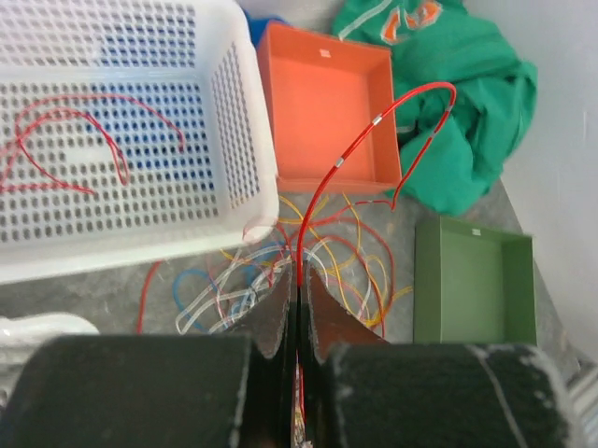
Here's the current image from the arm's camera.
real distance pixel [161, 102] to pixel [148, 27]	8 centimeters
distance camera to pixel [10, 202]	37 centimeters
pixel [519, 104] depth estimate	49 centimeters
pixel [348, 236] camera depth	52 centimeters
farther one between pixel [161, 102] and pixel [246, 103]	Pixel [161, 102]
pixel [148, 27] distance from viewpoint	39 centimeters
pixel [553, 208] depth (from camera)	63 centimeters
